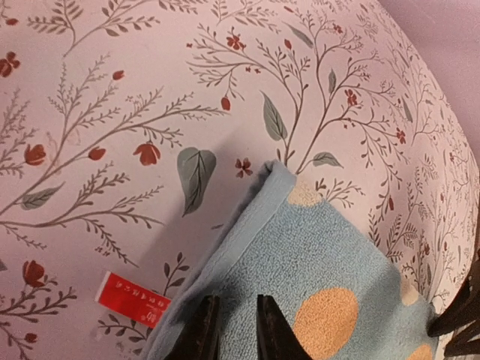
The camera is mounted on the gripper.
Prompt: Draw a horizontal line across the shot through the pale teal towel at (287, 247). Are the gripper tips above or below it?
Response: Below.

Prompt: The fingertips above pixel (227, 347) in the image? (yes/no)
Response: Yes.

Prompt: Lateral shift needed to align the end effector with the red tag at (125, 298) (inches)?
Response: 1.9 inches to the left.

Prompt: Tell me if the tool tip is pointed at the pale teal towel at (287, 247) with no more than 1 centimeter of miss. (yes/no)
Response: No.

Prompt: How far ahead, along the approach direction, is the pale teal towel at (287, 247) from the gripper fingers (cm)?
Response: 2.9 centimeters.

